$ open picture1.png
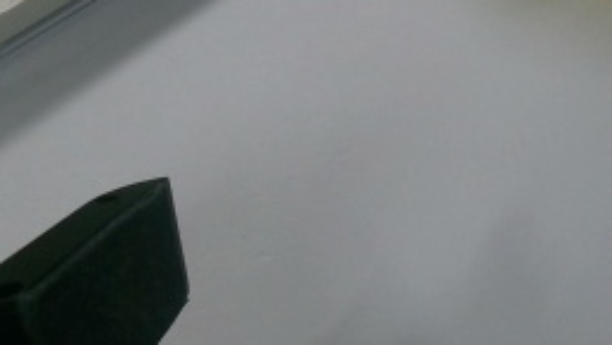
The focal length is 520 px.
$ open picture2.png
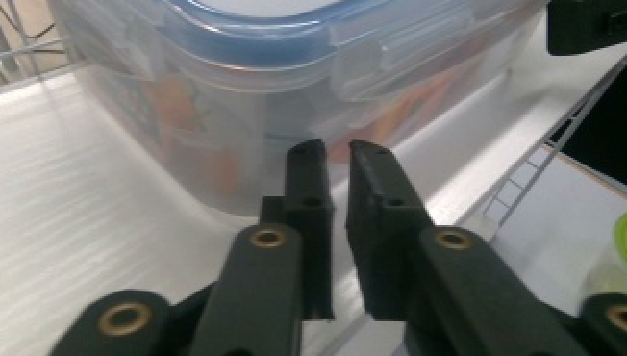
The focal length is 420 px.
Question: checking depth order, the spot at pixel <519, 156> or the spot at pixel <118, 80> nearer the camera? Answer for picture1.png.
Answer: the spot at pixel <519, 156>

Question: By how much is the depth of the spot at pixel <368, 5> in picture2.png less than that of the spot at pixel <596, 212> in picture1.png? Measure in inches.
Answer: 2.1 in

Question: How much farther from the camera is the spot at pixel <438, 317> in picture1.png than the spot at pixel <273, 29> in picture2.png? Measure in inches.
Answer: 2.1 in

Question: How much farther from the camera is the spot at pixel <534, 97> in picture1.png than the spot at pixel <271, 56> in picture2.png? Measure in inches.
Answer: 3.7 in

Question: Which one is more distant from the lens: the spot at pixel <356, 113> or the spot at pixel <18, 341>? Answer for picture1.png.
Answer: the spot at pixel <356, 113>

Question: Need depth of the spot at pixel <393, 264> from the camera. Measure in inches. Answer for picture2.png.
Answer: 3.2 in

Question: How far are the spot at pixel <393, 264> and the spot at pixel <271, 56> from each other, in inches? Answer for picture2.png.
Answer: 1.9 in

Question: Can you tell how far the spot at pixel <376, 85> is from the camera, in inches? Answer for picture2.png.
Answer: 4.7 in

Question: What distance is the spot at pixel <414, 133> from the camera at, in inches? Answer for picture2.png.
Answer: 7.0 in

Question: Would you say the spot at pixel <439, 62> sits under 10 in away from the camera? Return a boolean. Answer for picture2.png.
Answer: true

